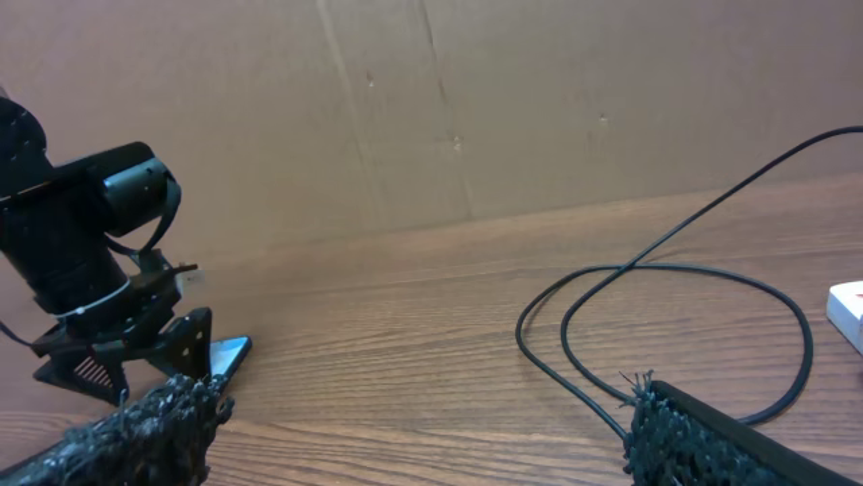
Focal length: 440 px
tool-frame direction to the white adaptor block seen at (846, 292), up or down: Down
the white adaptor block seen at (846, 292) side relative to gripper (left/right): Right
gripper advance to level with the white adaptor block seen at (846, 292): 19cm
